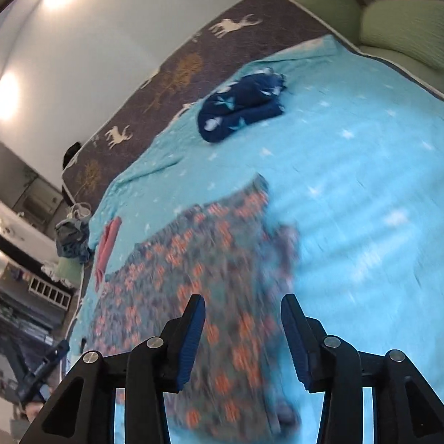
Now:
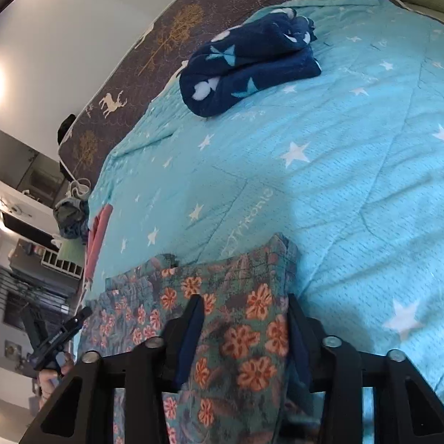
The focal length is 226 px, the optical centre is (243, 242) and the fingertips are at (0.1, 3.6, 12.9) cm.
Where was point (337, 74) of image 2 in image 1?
[293, 113]
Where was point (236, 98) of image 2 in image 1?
[232, 130]
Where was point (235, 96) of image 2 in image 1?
[231, 129]
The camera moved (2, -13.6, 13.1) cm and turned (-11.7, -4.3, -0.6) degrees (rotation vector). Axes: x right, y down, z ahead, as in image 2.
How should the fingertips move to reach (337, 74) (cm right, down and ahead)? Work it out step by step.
Match in image 1: (293, 113)
Lens distortion: too large to triangulate
Depth ≈ 19.3 cm
Right of the camera ≈ 11.1 cm
Down from the camera ≈ -19.9 cm
Offset = (right, down, depth) - fingertips = (11.1, -19.9, 19.3) - (0.1, 3.6, 12.9) = (11.0, -23.5, 6.4) cm
Between the fingers? no
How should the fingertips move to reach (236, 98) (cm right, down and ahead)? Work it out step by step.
Match in image 1: (232, 130)
Lens distortion: too large to triangulate
Depth ≈ 25.4 cm
Right of the camera ≈ -0.9 cm
Down from the camera ≈ -19.2 cm
Offset = (right, down, depth) - fingertips = (-0.9, -19.2, 25.4) - (0.1, 3.6, 12.9) = (-1.0, -22.8, 12.5) cm
Between the fingers? no
